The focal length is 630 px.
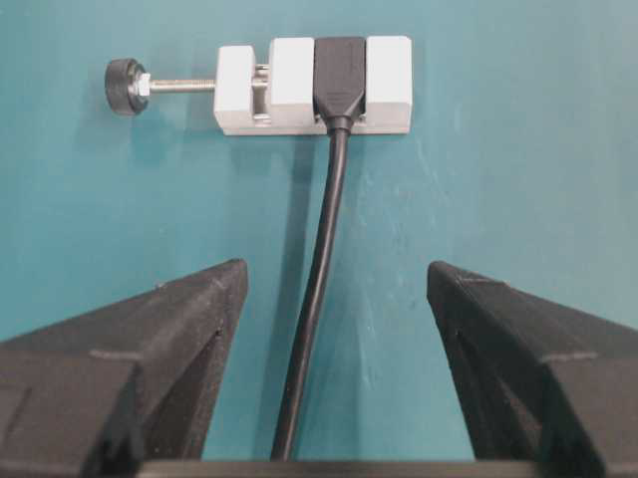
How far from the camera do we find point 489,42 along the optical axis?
0.717ft

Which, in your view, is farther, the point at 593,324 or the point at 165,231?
the point at 165,231

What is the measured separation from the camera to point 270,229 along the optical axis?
204 millimetres

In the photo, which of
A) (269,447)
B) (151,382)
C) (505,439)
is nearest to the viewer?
(151,382)

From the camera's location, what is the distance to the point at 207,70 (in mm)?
224

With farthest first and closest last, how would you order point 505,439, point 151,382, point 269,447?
point 269,447
point 505,439
point 151,382

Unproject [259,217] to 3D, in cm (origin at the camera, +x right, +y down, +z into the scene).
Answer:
(-1.7, -0.6, 20.6)

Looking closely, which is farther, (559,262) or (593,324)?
(559,262)

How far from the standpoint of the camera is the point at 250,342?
0.195 meters

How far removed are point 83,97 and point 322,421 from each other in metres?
0.139

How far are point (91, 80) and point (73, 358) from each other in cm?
17.2

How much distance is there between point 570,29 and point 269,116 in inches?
4.31

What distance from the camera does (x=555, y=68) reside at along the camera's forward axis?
8.43 inches

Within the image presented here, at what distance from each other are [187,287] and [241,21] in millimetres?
142

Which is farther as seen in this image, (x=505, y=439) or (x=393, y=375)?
(x=393, y=375)

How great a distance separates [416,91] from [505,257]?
0.064 metres

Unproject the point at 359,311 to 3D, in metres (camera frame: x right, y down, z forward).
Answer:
(0.015, 0.023, 0.195)

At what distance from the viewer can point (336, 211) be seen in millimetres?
189

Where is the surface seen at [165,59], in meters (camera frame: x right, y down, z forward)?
(-0.052, -0.063, 0.226)

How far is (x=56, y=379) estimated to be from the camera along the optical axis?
7.3 cm

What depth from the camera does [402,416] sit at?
185 millimetres

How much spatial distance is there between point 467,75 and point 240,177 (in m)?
0.084

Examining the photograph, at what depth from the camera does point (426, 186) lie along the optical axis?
204 millimetres
